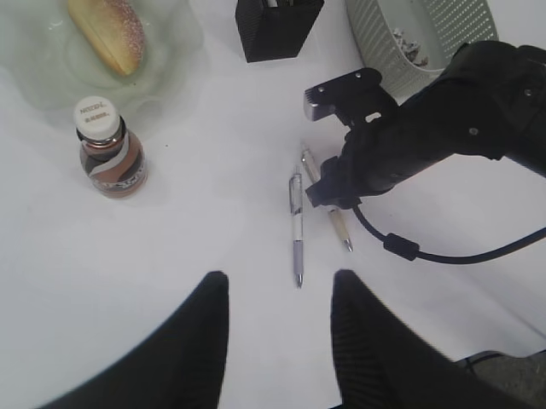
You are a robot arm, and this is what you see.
Q: Can you tell me whether point (198, 332) or point (285, 21) is closer to the camera?
A: point (198, 332)
Q: Range to point (74, 43), in centimeters?
A: 49.8
Q: quick q: point (270, 250) under 100 centimetres from the cam? True or false?
A: True.
Q: What's the as-the-crow-flies distance from point (287, 387) to point (231, 235), in centimeters?
A: 17.6
Q: Can you tell how far point (231, 235) is from the camera, in centimeters?
A: 48.8
Q: What's the z-distance of point (287, 387) from the camera, in centimeters?
A: 46.0
